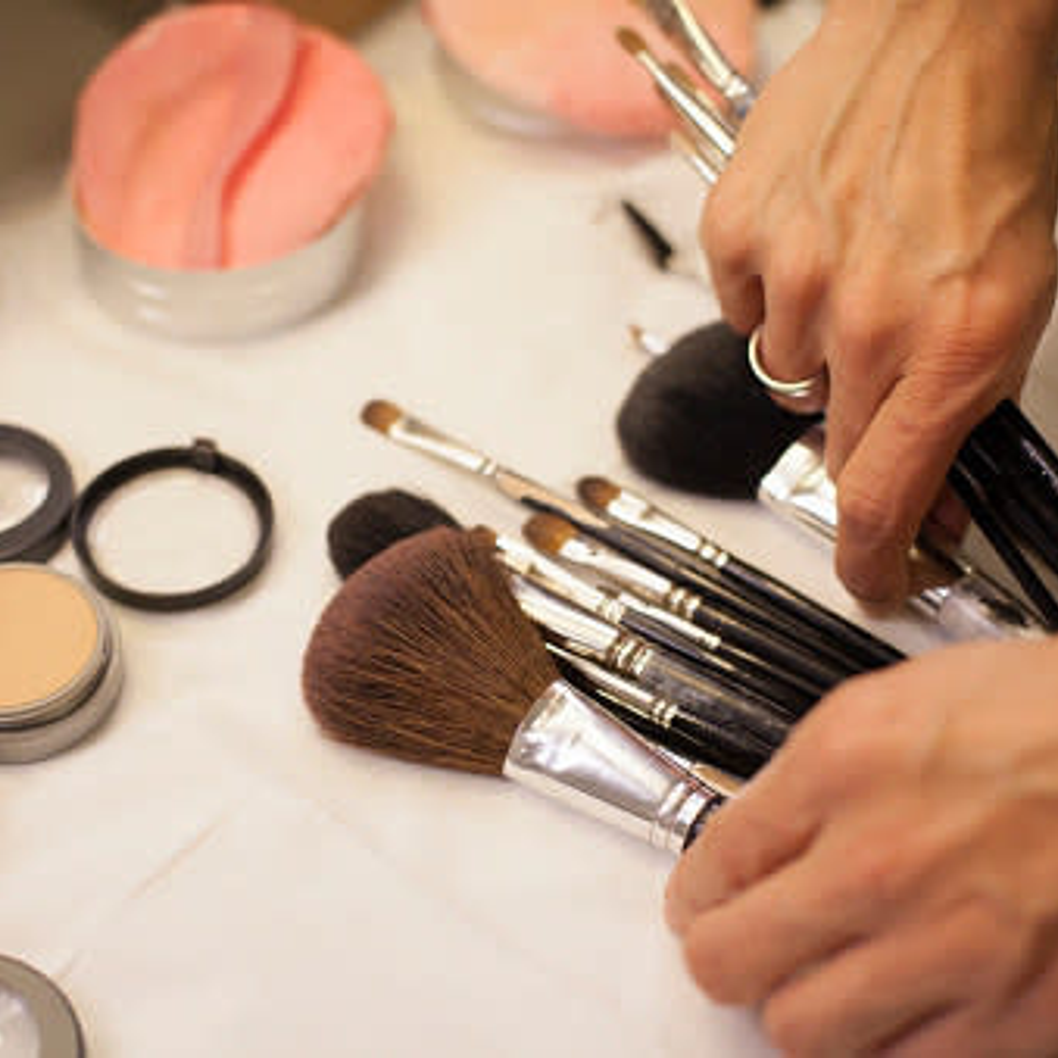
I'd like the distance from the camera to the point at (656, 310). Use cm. approx. 61.7 cm
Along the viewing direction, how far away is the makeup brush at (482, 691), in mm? approx. 511 mm
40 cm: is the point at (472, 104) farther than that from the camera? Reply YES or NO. YES
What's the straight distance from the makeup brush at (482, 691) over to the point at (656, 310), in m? approx. 0.147 m
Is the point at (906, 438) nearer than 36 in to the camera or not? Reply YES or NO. YES
